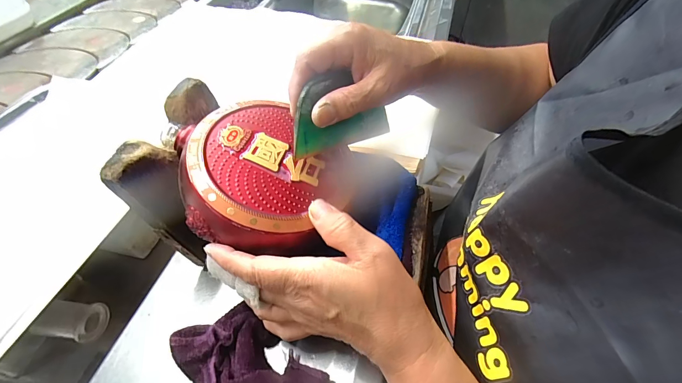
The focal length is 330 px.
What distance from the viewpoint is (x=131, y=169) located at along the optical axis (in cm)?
23.3

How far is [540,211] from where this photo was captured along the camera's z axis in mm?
171

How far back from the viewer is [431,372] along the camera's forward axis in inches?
7.64

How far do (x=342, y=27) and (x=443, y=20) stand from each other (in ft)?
0.653

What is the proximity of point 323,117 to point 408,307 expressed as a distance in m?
0.143

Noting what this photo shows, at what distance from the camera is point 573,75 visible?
234mm

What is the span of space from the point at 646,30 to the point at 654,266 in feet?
0.458

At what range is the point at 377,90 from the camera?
0.808ft

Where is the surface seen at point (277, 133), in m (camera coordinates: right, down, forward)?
(-0.052, -0.047, 0.270)

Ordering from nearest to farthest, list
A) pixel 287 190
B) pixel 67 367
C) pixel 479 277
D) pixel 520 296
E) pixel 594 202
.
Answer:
pixel 594 202, pixel 520 296, pixel 479 277, pixel 287 190, pixel 67 367

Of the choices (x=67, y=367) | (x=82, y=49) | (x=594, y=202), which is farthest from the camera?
(x=82, y=49)

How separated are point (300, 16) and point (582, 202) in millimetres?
631

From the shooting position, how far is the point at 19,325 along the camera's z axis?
230 mm

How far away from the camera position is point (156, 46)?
607mm

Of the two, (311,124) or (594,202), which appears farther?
(311,124)

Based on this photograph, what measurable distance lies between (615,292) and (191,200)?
247mm

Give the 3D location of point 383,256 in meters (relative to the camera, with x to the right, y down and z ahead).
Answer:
(0.027, 0.040, 0.205)

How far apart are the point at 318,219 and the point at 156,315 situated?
0.193 m

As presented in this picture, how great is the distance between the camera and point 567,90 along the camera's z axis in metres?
0.233

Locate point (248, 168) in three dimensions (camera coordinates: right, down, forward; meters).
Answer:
(-0.067, -0.017, 0.242)

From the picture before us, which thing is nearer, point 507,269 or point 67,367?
point 507,269

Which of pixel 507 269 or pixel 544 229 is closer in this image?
pixel 544 229

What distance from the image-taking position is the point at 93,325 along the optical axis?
275 mm
